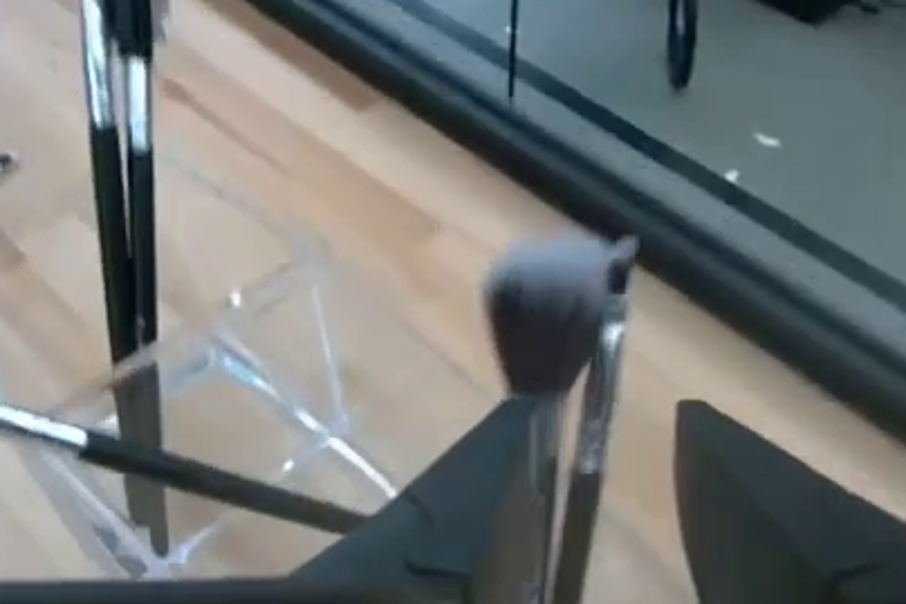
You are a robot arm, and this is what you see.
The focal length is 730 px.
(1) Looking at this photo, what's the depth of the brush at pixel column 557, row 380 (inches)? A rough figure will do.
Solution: 5 inches
